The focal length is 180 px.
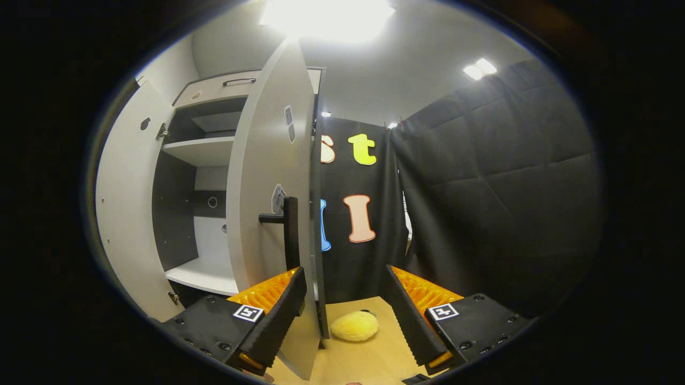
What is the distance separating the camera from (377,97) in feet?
4.516

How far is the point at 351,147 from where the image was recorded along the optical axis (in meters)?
1.028

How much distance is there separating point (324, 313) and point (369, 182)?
818 mm

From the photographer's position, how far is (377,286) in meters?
0.863

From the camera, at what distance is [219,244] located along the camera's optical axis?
0.488 metres

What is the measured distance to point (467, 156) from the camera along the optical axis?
60.8 cm

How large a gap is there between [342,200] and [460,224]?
61.2cm

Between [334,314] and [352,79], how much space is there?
7.143 feet

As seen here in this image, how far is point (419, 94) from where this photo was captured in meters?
1.406

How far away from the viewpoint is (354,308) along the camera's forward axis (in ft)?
2.314

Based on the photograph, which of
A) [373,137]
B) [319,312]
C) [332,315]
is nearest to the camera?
[319,312]

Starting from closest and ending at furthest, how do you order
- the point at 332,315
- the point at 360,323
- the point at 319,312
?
the point at 319,312 < the point at 360,323 < the point at 332,315

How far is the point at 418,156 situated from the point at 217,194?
3.311 feet

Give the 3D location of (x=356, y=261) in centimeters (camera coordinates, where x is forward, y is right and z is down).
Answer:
(85.4, 6.9, 39.8)

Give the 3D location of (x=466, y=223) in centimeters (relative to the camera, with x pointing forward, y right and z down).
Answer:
(60.3, 54.8, 13.5)

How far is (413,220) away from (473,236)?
0.399 m

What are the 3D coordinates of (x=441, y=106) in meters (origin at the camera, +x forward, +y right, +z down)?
(0.727, 0.565, -0.584)

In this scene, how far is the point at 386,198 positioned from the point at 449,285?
2.230 feet

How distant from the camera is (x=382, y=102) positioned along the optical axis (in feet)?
4.489

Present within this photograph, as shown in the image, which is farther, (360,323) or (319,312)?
(360,323)

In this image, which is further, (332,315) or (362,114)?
(362,114)

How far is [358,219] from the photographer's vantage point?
35.99 inches

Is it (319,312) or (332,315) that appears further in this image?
(332,315)
